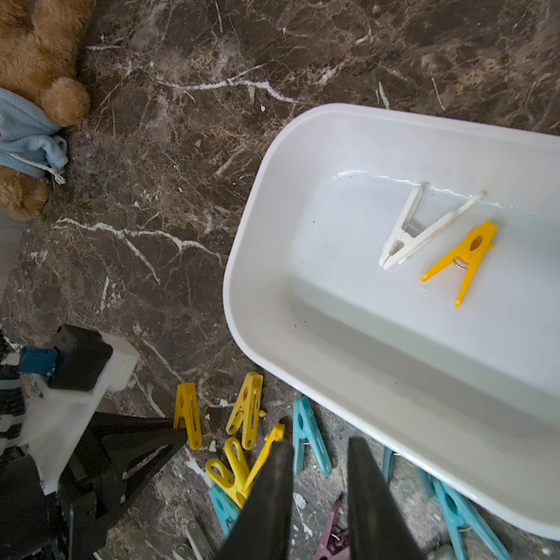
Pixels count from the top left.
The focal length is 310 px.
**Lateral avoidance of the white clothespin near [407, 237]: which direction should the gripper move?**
left

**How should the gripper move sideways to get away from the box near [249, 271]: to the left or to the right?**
right

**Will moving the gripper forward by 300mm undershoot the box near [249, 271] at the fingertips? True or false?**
false

